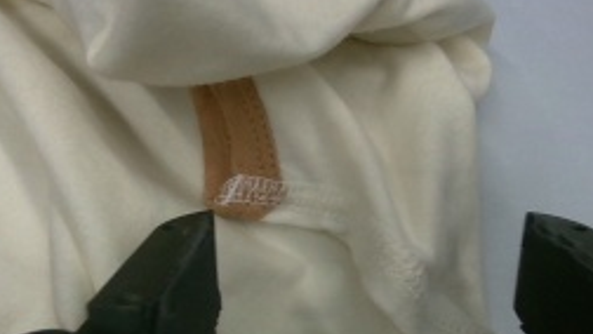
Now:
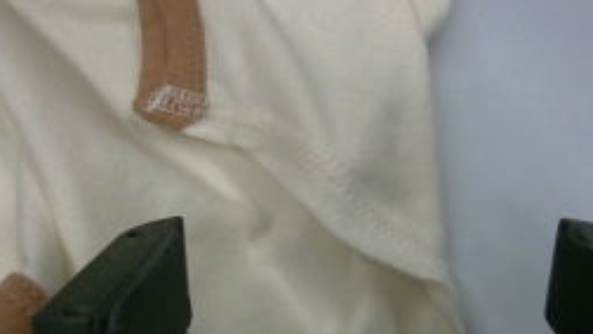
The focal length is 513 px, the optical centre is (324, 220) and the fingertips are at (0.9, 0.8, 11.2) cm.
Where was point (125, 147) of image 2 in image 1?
[161, 194]
